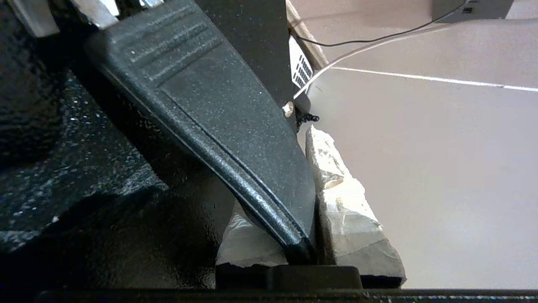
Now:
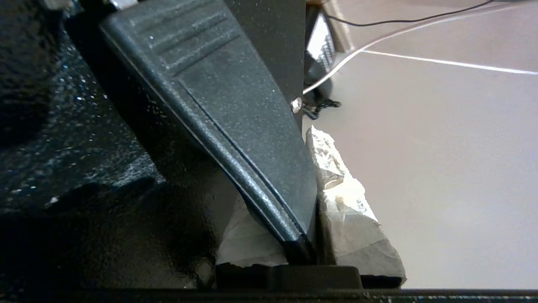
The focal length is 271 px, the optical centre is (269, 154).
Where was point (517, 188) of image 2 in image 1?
[484, 195]
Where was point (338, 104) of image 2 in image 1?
[317, 118]
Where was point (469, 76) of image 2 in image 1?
[435, 89]
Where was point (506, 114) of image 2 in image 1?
[471, 124]
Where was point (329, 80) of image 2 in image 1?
[307, 97]
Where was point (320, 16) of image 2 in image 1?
[292, 38]
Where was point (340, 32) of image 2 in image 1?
[314, 51]
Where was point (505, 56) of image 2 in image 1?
[464, 70]
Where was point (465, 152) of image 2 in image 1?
[435, 161]
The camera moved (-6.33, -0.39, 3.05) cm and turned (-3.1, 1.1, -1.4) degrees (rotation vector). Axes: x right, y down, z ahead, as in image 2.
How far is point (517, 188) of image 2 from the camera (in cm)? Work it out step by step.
Match in image 1: (484, 195)
Lens distortion: small
With the camera's turn undone = (484, 195) rotated by (3.1, -1.1, 1.4) degrees = (473, 185)
Parallax in x = 473 - 517 = -44 px
Pixels from centre = 473 - 269 = 204 px
Depth = (focal length * move right - pixels from centre * move ahead) / parallax = (271 * (-6.33) - 204 * 3.05) / (-44) = (-1715.43 - 622.2) / (-44) = -2337.63 / (-44) = 53.1 cm
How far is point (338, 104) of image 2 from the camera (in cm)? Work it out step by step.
Match in image 1: (317, 118)
Lens distortion: small
With the camera's turn undone = (317, 118) rotated by (3.1, -1.1, 1.4) degrees = (313, 104)
Parallax in x = 313 - 338 = -25 px
Pixels from centre = 313 - 269 = 44 px
Depth = (focal length * move right - pixels from centre * move ahead) / parallax = (271 * (-6.33) - 44 * 3.05) / (-25) = (-1715.43 - 134.2) / (-25) = -1849.63 / (-25) = 74.0 cm
